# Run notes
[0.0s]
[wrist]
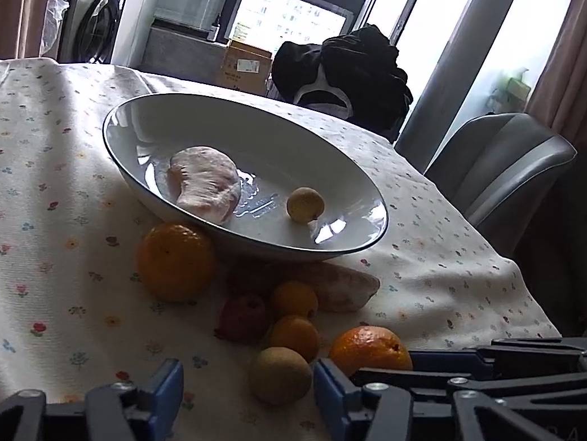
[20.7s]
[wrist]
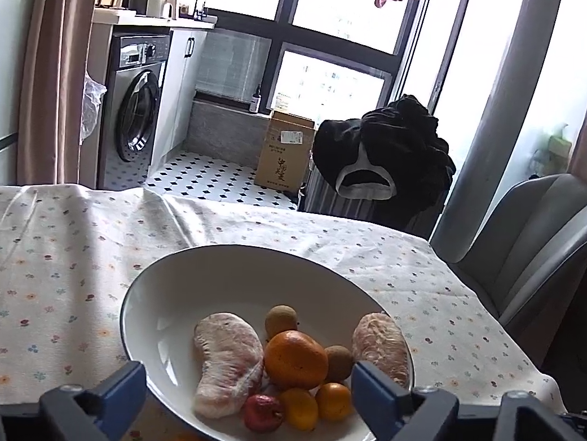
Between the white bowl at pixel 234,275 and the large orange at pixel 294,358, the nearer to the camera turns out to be the large orange.
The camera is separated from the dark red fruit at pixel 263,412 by 0.24 m.
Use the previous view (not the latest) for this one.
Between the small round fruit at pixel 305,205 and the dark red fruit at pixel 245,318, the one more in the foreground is the dark red fruit.
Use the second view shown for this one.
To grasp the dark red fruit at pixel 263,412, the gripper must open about 0.03 m.
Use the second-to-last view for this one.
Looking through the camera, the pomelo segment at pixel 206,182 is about 0.27 m away.
